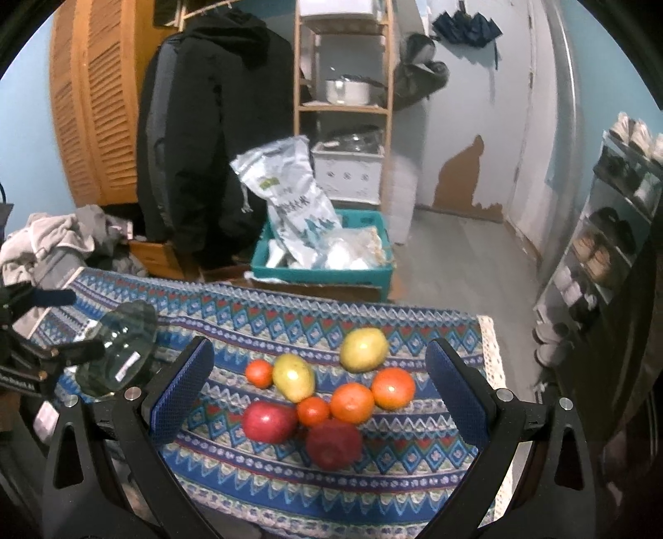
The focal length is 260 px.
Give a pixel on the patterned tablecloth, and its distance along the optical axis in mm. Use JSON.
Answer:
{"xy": [269, 319], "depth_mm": 472}

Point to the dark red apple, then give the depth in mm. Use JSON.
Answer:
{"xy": [333, 444], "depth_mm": 258}

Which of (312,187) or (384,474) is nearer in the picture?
(384,474)

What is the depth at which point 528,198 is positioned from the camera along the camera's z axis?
1220 millimetres

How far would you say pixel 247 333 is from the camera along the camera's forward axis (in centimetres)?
45.4

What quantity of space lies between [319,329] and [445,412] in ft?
0.870

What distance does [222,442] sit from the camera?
29.3cm

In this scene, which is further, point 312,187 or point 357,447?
point 312,187

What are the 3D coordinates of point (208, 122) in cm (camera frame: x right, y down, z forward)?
(-30.1, -39.0, 55.7)

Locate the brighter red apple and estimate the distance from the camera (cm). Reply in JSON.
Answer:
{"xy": [269, 422], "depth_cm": 27.7}

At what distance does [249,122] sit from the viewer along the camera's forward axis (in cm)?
61.0

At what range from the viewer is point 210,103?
54.0cm

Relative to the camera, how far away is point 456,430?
290 millimetres

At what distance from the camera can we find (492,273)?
112.2 cm

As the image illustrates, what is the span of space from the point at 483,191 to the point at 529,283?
71.8 centimetres

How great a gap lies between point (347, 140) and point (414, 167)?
15.46 inches

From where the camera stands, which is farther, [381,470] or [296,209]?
[296,209]

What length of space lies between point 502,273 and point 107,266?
1928 mm

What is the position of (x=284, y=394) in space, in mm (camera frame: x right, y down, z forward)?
(-53, 184, 339)

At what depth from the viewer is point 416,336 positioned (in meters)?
0.434
